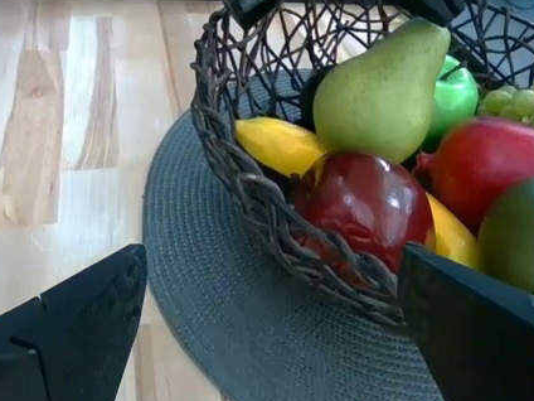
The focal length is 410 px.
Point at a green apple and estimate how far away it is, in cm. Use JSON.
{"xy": [455, 87], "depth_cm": 30.4}
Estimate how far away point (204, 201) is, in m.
0.301
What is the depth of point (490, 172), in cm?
25.2
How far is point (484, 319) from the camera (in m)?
0.074
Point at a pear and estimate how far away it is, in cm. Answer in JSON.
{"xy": [374, 96], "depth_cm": 25.7}
